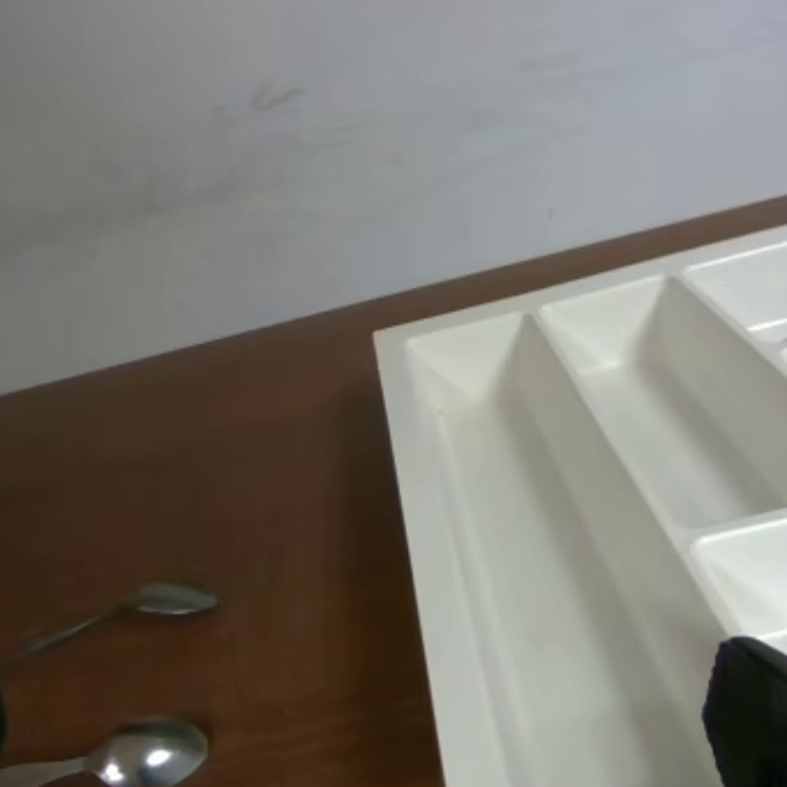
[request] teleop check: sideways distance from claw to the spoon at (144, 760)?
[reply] 3.2 in to the left
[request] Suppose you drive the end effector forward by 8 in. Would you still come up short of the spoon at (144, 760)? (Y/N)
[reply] N
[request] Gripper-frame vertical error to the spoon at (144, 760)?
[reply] 6.7 in down
